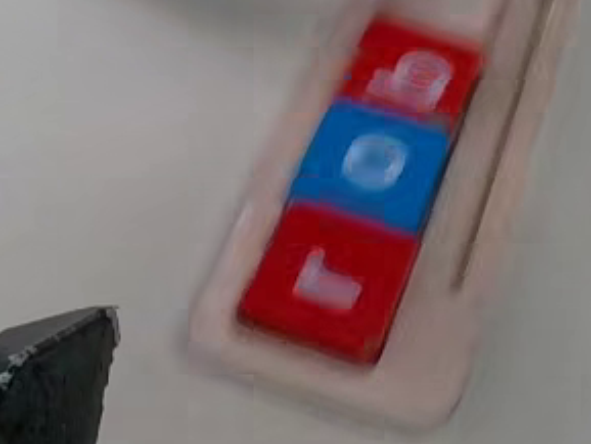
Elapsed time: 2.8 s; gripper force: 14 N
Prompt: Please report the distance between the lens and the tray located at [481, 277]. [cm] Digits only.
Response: 18.0

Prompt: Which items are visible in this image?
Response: Coloured tiles, a pale holder, a dark gripper finger

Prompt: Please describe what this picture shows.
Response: The picture shows a pale holder containing a row of coloured tiles with light markings, resting on a light grey surface, with a dark gripper finger at the lower left.

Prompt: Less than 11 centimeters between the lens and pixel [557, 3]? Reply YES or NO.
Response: NO

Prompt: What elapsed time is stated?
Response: The stated elapsed time is 2.8 s.

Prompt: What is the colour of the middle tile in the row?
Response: Blue

